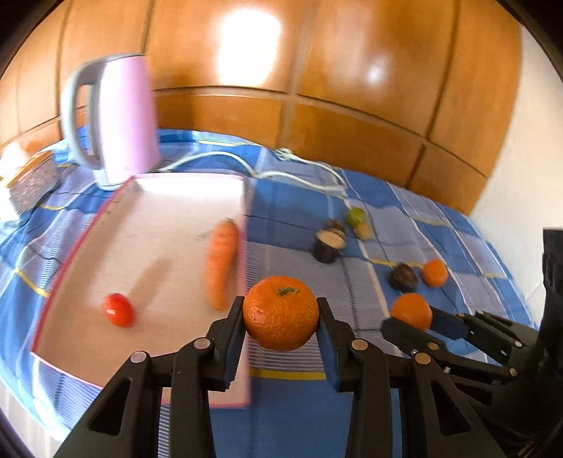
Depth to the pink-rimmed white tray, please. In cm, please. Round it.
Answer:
approximately 21 cm
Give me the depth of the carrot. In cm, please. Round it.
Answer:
approximately 20 cm
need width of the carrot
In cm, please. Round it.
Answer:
approximately 2 cm
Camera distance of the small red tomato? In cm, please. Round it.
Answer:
approximately 13 cm
